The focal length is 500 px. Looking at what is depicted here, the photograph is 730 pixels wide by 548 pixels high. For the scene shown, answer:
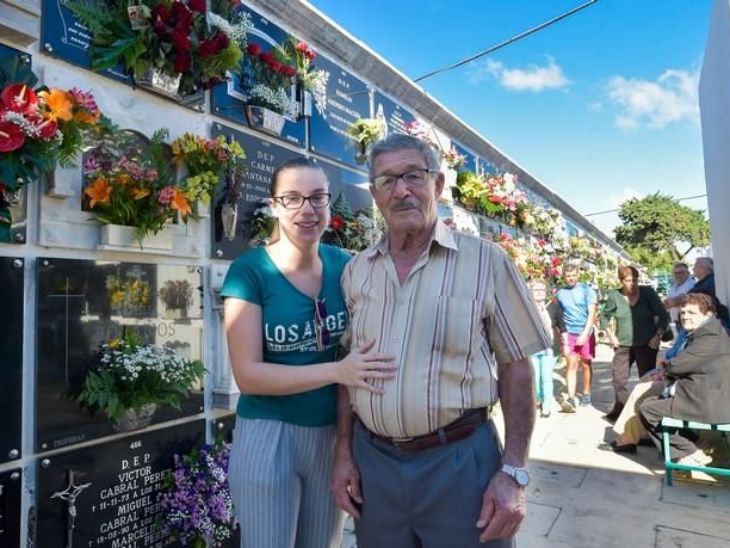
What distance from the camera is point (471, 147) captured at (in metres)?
7.35

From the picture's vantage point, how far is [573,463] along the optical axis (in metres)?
4.29

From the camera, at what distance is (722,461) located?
406 cm

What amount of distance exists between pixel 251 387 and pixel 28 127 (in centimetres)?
123

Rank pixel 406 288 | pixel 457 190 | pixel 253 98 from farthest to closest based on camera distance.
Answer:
1. pixel 457 190
2. pixel 253 98
3. pixel 406 288

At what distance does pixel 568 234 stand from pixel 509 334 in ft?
41.8

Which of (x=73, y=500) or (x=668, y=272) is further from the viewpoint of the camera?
(x=668, y=272)

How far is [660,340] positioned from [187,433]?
5.28 metres

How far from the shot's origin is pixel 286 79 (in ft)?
11.4

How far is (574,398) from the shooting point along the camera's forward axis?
6.09m

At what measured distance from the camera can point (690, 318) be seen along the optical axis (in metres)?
4.06

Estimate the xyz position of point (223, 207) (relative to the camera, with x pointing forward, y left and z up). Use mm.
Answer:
(2928, 827, 391)

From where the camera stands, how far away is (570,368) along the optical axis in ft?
19.9

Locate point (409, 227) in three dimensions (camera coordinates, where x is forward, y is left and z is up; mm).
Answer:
(1607, -144, 150)

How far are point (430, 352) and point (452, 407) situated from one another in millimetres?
172

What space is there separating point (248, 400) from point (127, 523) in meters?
1.19

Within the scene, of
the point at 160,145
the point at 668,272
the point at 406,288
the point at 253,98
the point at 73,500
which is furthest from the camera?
the point at 668,272

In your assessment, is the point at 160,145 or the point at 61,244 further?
the point at 160,145

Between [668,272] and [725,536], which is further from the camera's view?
[668,272]

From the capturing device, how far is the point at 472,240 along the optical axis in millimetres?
1619

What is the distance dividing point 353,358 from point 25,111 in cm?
148

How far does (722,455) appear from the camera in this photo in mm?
4185

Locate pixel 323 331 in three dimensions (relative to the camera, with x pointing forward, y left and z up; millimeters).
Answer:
(1738, 143, -199)
